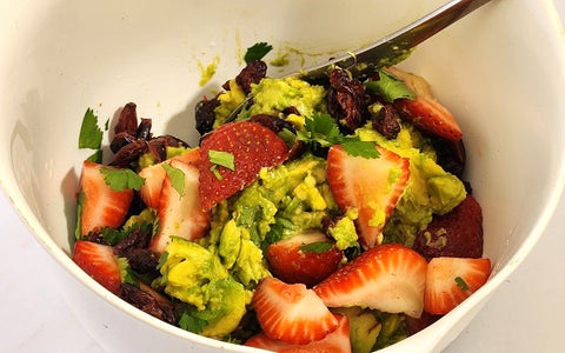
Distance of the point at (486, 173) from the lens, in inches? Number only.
13.9
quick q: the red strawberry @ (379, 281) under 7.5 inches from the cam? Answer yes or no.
No
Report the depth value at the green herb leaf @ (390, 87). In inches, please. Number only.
13.9
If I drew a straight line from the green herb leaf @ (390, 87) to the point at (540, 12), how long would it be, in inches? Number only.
2.0
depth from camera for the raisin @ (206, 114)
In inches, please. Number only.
14.6
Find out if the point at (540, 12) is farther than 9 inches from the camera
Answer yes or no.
Yes
